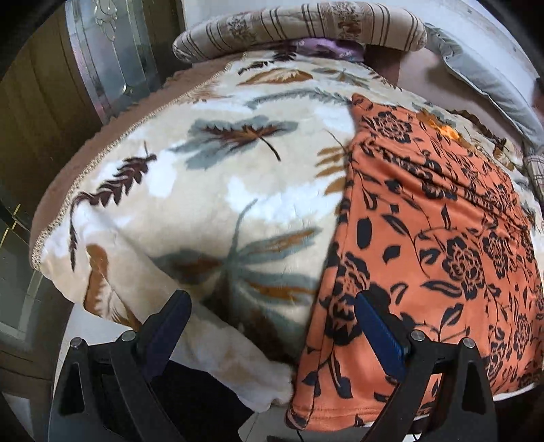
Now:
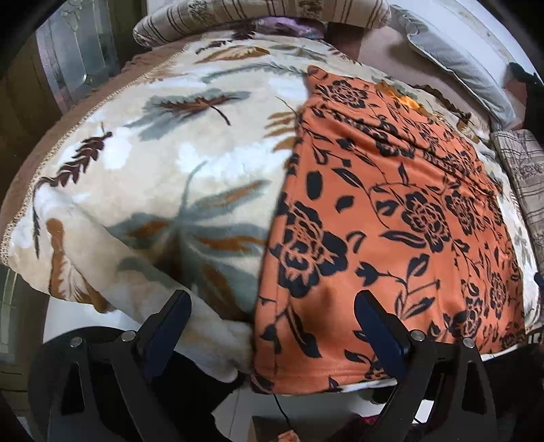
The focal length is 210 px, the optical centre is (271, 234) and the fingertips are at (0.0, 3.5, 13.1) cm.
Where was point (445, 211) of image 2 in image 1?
[481, 255]
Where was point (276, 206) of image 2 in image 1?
[327, 255]
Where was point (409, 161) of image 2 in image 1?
[452, 203]
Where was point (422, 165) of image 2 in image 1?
[463, 206]
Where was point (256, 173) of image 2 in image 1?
[308, 219]
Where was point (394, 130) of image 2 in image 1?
[438, 168]
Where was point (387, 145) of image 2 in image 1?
[433, 187]
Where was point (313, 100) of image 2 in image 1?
[362, 135]
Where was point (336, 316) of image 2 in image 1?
[372, 363]
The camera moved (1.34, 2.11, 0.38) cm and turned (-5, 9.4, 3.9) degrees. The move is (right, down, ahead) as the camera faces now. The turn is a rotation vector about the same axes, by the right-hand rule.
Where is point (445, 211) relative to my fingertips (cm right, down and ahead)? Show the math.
Match in image 1: (481, 255)
Lens distortion: too large to triangulate
Depth: about 18.4 cm
Right of the camera: about 20.7 cm
Down from the camera: about -2.7 cm
Offset = (right, down, depth) - fingertips = (20.7, -2.7, 18.4) - (0.0, 3.5, 13.1) = (20.7, -6.2, 5.3) cm
Between the fingers? no
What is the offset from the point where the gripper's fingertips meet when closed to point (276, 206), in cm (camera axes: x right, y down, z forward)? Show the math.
Match in image 1: (327, 255)
Lens distortion: small
Without the rotation = (327, 255) rotated by (5, -9.4, -3.9) degrees = (292, 234)
Parallax in y = 234 - 206 = 28 px
Pixels from centre = 234 - 234 = 0 px
Depth = (focal length * move down - pixels from centre * move ahead) / parallax = (210 * 2.11 - 0 * 0.38) / 28 = (443.1 - 0) / 28 = 443.1 / 28 = 15.8 cm
Right of the camera = (x - centre x) * depth / focal length = (276 - 271) * 15.8 / 210 = 0.4 cm
Down from the camera = (y - centre y) * depth / focal length = (206 - 234) * 15.8 / 210 = -2.1 cm
Offset = (right, down, depth) - fingertips = (0.4, -2.1, 15.8) - (0.0, 3.5, 13.1) = (0.4, -5.6, 2.7) cm
Between the fingers? no
